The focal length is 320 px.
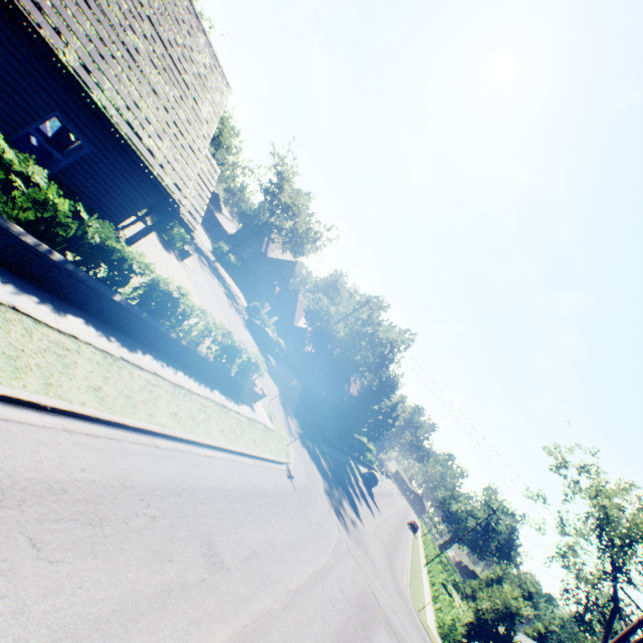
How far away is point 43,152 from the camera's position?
12836mm

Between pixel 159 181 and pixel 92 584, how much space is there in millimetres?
9779

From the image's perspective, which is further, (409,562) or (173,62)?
(409,562)

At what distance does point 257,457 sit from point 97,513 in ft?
27.2

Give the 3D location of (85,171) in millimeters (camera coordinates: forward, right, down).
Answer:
(8922, -6538, -4168)

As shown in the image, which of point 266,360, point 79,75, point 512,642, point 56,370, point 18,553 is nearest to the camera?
point 18,553

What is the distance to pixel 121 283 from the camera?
909cm

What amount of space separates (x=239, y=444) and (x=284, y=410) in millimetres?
12153

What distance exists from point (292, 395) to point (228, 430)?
19983 mm

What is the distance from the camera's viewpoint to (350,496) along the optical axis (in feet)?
85.2

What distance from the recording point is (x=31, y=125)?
7.74 meters

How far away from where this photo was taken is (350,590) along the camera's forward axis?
13203 mm

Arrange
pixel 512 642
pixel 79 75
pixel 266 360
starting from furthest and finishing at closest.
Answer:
pixel 266 360 > pixel 512 642 > pixel 79 75

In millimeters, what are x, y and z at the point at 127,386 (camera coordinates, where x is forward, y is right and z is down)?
(7934, -4797, 1599)

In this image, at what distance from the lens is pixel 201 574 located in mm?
6441

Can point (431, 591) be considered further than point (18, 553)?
Yes

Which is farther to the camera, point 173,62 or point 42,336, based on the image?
point 173,62

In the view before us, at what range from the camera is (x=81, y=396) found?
6375 mm

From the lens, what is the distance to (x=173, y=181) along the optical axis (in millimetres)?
10375

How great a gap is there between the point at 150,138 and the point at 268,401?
50.0ft

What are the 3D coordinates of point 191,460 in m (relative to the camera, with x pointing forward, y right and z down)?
(8.67, -3.51, 3.75)

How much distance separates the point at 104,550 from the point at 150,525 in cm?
113

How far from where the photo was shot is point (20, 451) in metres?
4.76
